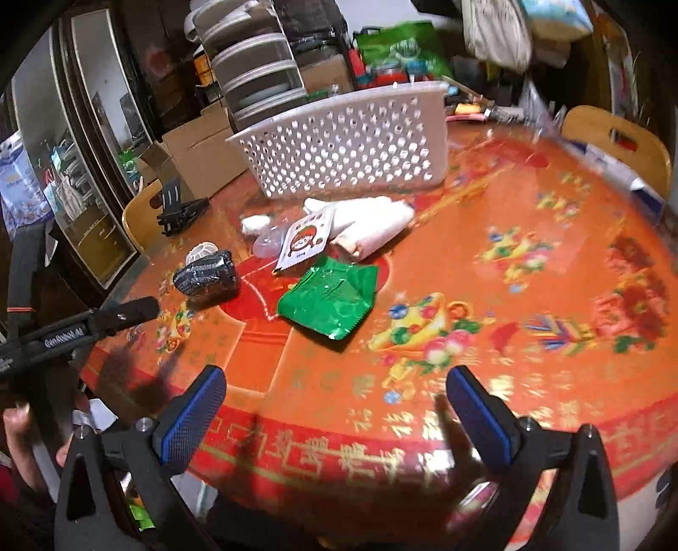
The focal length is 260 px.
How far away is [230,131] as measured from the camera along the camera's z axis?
55.6cm

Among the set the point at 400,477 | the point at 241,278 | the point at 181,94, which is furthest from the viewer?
the point at 181,94

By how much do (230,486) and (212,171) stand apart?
633mm

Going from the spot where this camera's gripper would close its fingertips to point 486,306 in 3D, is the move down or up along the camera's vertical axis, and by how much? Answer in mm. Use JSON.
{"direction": "up", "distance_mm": 26}

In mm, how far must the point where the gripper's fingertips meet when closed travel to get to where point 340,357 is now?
37

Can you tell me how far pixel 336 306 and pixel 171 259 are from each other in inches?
13.63

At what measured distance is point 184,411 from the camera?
0.239 feet

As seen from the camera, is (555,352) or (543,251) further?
(543,251)

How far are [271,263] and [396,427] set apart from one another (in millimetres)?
199

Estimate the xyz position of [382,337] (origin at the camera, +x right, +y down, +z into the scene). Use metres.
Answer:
(0.031, 0.030, 0.167)

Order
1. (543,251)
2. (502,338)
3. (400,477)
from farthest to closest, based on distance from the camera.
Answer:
(543,251)
(502,338)
(400,477)

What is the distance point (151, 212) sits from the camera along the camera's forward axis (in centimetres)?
60.5

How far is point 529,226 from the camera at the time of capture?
0.637ft

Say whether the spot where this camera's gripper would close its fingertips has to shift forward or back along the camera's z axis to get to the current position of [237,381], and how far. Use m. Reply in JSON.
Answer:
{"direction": "forward", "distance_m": 0.045}

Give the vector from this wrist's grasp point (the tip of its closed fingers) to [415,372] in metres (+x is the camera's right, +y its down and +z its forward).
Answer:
(0.046, 0.012, 0.014)

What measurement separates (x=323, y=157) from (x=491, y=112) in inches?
21.35

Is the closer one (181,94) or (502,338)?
(502,338)

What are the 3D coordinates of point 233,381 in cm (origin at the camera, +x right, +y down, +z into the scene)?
(-7.5, 6.7, 17.4)

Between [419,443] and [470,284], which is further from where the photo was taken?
[470,284]

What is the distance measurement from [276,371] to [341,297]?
0.069 metres

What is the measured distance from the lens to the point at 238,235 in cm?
34.3

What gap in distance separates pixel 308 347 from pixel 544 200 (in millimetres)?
298

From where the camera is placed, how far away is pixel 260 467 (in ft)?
0.409

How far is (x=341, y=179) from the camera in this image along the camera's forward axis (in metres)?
0.310

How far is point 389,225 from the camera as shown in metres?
0.211

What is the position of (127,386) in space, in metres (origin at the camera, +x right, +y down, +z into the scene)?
(-0.222, 0.102, 0.198)

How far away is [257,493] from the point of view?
0.112 metres
